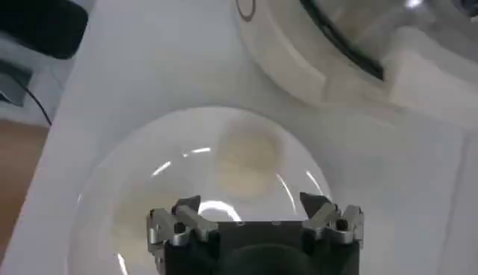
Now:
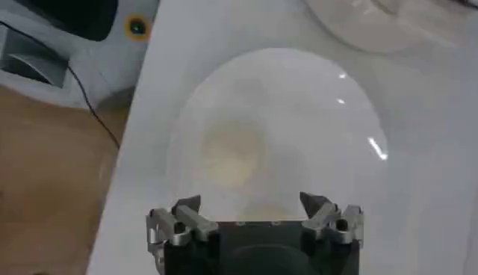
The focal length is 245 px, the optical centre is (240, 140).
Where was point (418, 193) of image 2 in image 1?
[372, 261]
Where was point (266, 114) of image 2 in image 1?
[194, 178]
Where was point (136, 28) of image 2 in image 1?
hidden
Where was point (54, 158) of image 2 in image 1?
[18, 175]
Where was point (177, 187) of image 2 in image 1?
[80, 265]
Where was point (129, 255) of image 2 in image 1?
out of view
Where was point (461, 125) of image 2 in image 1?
[424, 184]
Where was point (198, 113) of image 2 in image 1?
[109, 180]
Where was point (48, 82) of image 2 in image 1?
[9, 101]
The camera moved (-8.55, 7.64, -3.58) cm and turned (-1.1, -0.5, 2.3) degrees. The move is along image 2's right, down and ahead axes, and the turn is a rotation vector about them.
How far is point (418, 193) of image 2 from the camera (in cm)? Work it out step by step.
Match in image 1: (372, 261)
Lens distortion: small
With the camera's turn undone = (372, 261) rotated by (1.1, 0.5, -2.3) degrees = (378, 250)
Shift in y = 250 - 193 = 57 px
Pixels from centre = 250 - 140 = 110 px
Depth = (focal length * move down - pixels from centre * move ahead) / shift = (245 * 7.64 - 110 * (-3.58)) / 57 = (1871.8 - (-393.8)) / 57 = 2265.6 / 57 = 39.7 cm
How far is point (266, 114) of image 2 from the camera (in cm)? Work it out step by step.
Match in image 1: (194, 178)
Lens distortion: small
With the camera's turn undone = (194, 178) rotated by (1.1, 0.5, -2.3) degrees = (198, 175)
Shift in x = 198 - 266 = -68 px
Pixels from centre = 198 - 240 = -42 px
Depth = (focal length * move right - pixels from centre * move ahead) / shift = (245 * (-8.55) - (-42) * (-3.58)) / (-68) = (-2094.75 - 150.36) / (-68) = -2245.11 / (-68) = 33.0 cm
